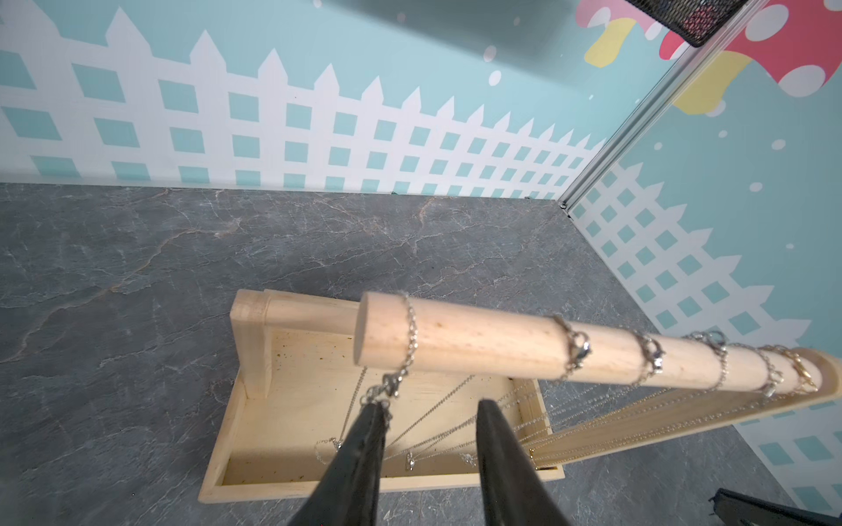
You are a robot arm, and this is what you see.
Q1. Is the jewelry display stand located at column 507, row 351 rightward of where the gripper currently is?
A1. Yes

Q2. Need depth of the jewelry display stand from the camera. [metres] No need to be exact. Number only.
A2. 0.08

